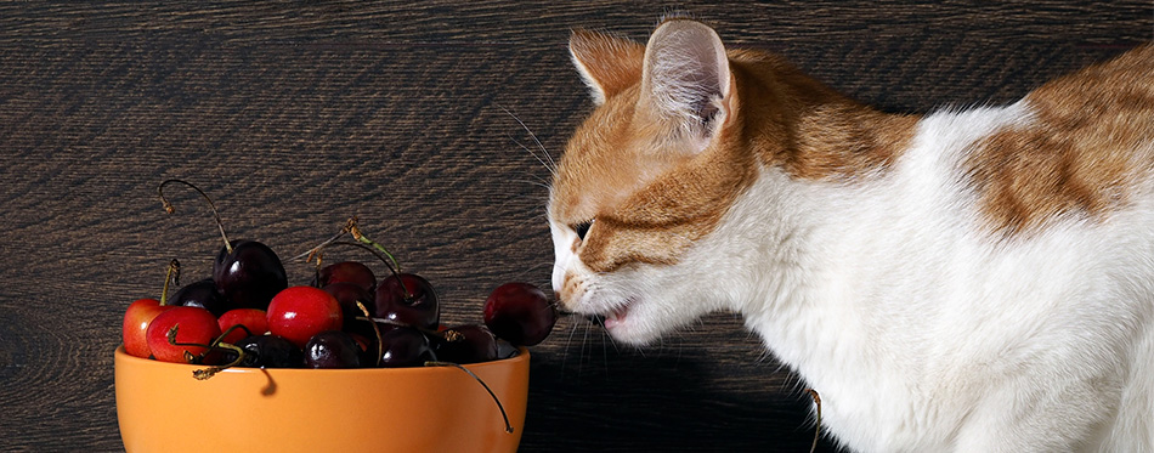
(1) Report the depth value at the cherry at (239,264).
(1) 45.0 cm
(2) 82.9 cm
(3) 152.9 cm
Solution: 1
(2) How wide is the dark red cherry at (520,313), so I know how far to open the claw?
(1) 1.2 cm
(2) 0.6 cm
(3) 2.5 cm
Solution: 3
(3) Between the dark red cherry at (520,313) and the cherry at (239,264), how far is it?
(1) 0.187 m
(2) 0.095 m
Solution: 2
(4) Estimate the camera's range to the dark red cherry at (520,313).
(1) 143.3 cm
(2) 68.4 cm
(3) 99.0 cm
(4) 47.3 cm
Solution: 4
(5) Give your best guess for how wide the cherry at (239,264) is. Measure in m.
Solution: 0.020 m.
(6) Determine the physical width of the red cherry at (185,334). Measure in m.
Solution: 0.022 m.
